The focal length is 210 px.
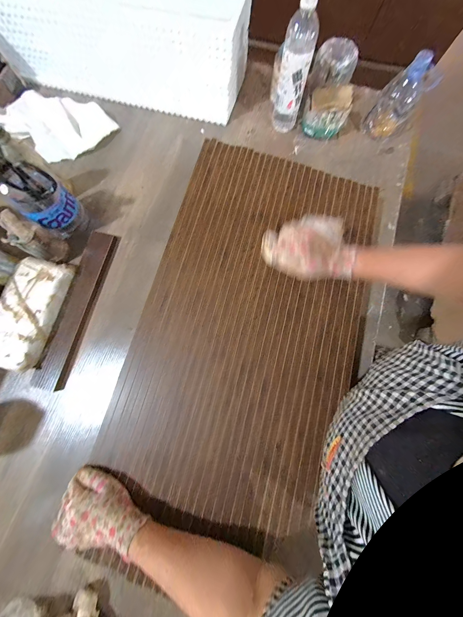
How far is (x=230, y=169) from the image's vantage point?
1.607 ft

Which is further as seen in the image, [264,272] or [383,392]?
[264,272]

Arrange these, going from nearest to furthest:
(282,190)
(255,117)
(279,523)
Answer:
(279,523)
(282,190)
(255,117)

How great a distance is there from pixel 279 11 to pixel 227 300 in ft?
6.044

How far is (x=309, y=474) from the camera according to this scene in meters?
0.357

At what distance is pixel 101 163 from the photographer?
56.5 centimetres

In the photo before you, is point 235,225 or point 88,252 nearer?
point 235,225

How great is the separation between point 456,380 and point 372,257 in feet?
0.746

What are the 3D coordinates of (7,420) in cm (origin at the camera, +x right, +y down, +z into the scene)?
(-48.6, 24.2, 45.2)

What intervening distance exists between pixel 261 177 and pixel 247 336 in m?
0.366

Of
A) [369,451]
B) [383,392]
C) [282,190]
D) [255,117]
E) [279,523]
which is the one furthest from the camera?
[255,117]

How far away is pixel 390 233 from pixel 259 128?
0.456 meters

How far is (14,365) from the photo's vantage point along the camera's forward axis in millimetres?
419

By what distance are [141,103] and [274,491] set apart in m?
1.013

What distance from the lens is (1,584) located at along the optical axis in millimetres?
385

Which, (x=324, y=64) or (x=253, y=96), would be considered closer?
(x=324, y=64)

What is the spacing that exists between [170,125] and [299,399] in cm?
77.6

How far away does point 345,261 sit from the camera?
0.379m

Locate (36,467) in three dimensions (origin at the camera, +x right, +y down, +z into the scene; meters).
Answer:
(-0.411, 0.336, 0.440)

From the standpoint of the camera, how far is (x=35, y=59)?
0.591m

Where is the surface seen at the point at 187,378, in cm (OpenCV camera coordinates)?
(-8.3, 13.3, 39.6)

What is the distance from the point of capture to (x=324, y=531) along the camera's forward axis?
23.3cm

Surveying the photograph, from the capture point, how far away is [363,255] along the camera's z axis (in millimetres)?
368
